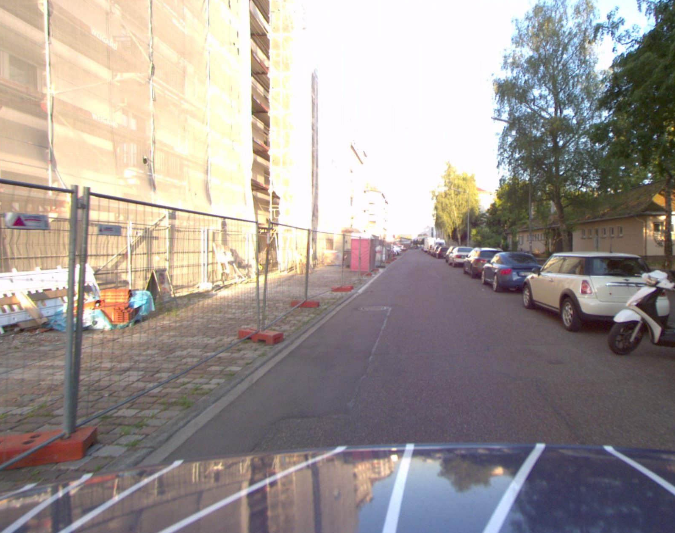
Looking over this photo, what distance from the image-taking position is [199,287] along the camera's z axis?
1376cm

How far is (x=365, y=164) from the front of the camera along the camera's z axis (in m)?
67.7

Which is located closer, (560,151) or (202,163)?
(202,163)

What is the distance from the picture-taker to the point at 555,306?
677 centimetres

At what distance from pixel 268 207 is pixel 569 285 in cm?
2016

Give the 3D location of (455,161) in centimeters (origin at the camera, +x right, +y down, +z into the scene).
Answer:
(2143, -1867, 6565)

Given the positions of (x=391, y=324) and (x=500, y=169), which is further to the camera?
(x=500, y=169)

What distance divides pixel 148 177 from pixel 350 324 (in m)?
7.44

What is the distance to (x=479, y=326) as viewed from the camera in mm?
7407

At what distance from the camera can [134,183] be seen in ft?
42.1

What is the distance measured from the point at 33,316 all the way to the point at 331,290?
8.50m

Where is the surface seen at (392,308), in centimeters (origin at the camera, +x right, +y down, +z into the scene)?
(155, 112, 1023)

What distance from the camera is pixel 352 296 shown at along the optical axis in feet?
42.4

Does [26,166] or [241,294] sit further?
[241,294]

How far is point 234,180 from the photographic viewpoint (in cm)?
1707

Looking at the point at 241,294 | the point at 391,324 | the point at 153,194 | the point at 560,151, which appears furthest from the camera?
the point at 560,151

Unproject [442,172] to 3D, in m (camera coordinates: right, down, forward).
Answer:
(19.16, -16.80, 66.35)

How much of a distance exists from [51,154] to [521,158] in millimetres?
21255

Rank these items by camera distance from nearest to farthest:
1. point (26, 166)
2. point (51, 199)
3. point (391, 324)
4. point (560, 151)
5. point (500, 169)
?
point (391, 324) < point (51, 199) < point (26, 166) < point (560, 151) < point (500, 169)

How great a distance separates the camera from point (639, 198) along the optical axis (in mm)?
24647

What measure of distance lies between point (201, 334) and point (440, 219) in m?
63.1

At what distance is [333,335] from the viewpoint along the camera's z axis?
7591 mm

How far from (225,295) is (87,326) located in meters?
5.81
